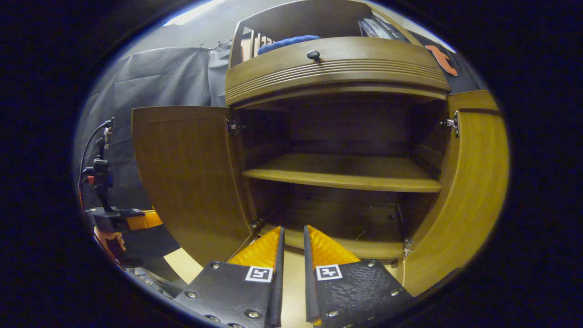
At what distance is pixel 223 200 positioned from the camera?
1.202ft

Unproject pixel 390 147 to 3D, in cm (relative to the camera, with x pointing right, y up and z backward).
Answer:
(37.4, 8.6, -46.0)

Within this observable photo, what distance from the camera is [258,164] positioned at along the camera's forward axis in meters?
0.491

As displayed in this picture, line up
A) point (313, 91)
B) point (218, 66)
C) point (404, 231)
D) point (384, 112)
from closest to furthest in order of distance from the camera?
point (313, 91)
point (404, 231)
point (384, 112)
point (218, 66)

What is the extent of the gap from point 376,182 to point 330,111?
1.223 ft

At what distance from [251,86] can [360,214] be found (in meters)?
0.654

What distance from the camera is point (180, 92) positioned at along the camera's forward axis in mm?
526

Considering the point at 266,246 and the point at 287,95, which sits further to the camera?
the point at 287,95

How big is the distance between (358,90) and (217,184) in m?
0.398

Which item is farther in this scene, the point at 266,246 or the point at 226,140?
the point at 226,140

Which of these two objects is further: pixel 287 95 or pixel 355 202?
pixel 355 202

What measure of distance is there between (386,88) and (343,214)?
1.840 feet

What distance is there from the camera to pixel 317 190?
710 mm

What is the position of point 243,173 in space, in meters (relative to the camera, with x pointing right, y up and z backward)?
(-0.144, -0.021, -0.425)

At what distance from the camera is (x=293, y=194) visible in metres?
0.771

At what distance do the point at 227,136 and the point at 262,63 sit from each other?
23.7cm

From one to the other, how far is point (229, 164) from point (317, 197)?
0.489 m

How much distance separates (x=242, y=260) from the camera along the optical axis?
0.261 feet

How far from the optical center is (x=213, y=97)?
656mm

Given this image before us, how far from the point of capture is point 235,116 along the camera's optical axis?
1.205 ft

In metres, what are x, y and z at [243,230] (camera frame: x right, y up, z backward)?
(-0.167, -0.248, -0.451)

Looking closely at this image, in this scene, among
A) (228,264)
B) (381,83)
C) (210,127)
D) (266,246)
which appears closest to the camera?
(228,264)

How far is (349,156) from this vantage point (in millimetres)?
504
